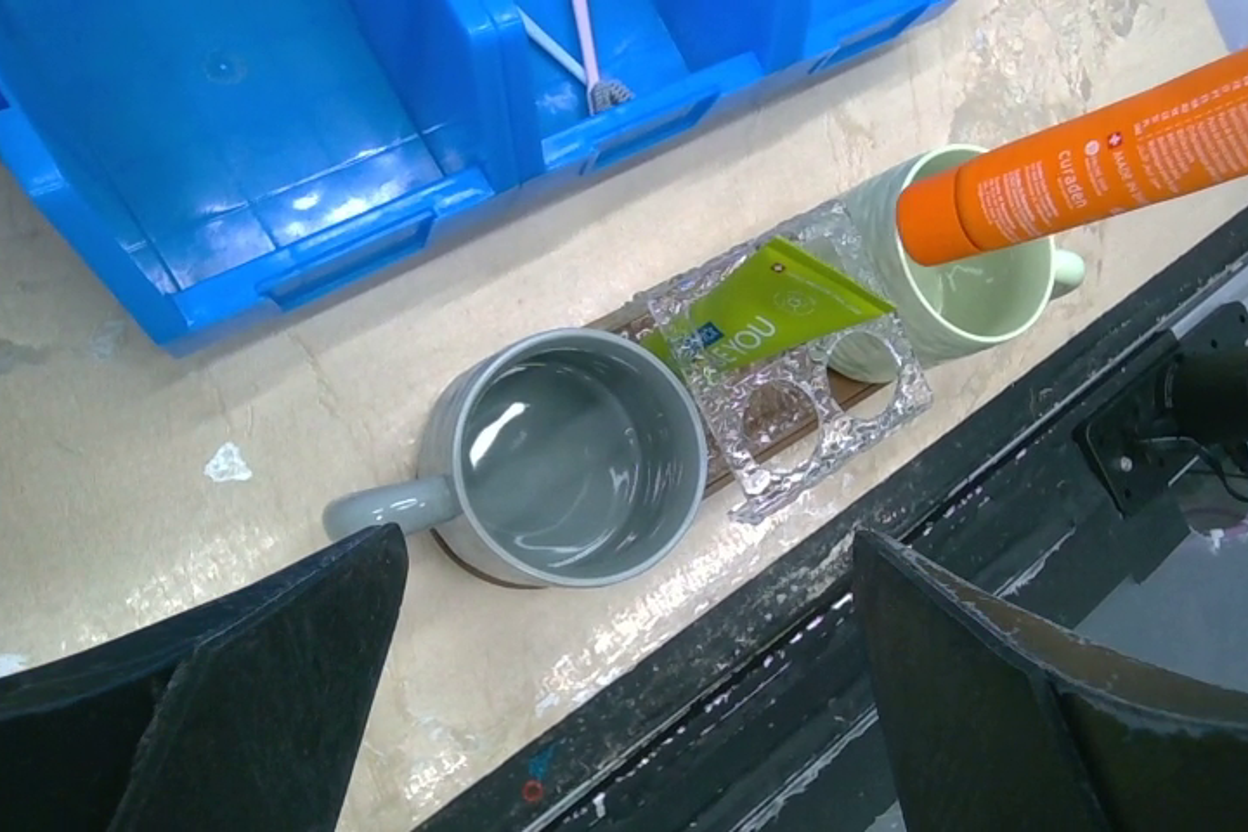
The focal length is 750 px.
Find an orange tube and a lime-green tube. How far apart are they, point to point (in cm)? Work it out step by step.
Orange tube: pixel (1212, 129), depth ≈ 18.0 cm
Lime-green tube: pixel (784, 302), depth ≈ 24.3 cm
Gap in the image plane ≈ 9.9 cm
Depth gap = 24.3 - 18.0 = 6.3 cm
Distance = √(gap in the image plane² + depth gap²) = √(9.9² + 6.3²) = 11.7 cm
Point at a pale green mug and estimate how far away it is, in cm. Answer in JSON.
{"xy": [973, 302], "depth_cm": 38.4}
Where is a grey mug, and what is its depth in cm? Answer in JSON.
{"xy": [553, 493], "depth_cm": 33.0}
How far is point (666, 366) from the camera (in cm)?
29.3
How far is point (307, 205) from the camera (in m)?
0.34
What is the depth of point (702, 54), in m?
0.40
